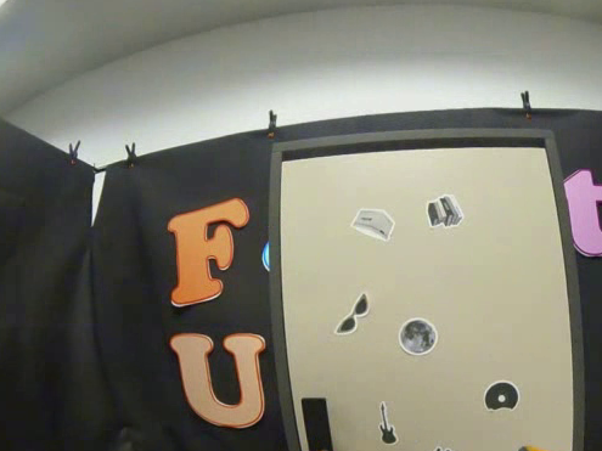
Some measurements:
Which is further into the scene, the spot at (121, 449) or the spot at (397, 285)? Answer in a sentence. Answer: It's the spot at (121, 449).
The spot at (166, 309) is how far from the camera? Tell me briefly. Answer: 1061 millimeters.
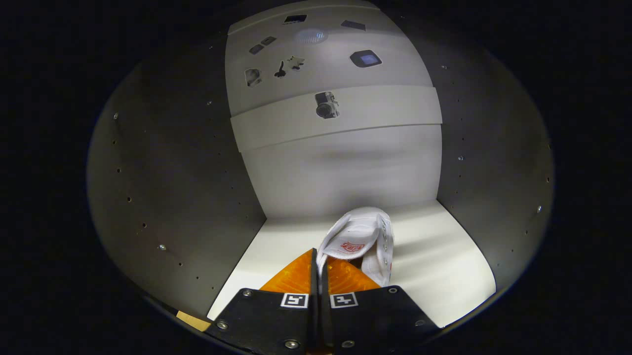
Which is further into the scene, the pale shelf near (434, 266) or the spot at (225, 197)? Answer in a sentence. Answer: It's the spot at (225, 197).
The spot at (400, 171) is how far from the camera? Tell me briefly. Answer: 232 millimeters.
